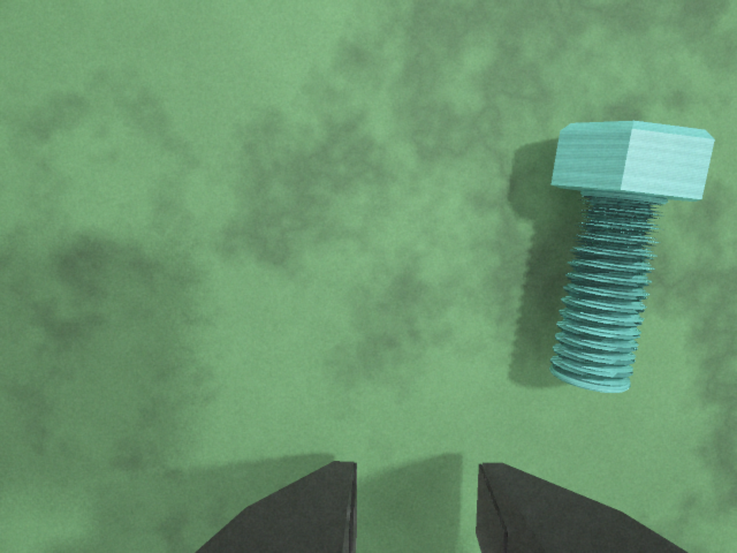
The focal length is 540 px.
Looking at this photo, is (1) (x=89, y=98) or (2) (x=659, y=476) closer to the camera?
(1) (x=89, y=98)

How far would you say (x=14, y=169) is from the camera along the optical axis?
11.0cm

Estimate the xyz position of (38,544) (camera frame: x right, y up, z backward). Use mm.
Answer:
(-76, -62, -124)

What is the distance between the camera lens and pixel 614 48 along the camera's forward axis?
0.111 meters

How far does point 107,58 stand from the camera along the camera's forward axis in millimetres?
107

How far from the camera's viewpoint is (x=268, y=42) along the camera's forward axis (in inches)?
4.24

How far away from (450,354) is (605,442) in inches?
1.70

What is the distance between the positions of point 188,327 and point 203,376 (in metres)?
0.011

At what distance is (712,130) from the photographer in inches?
4.52

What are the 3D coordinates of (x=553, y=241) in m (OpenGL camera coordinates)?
(0.040, 0.008, -0.117)

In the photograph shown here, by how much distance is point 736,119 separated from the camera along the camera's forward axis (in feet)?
0.376

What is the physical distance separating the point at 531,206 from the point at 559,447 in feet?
0.186

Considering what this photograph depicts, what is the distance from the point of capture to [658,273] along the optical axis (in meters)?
0.120

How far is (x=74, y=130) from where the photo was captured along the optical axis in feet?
0.357

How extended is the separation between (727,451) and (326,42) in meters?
0.130
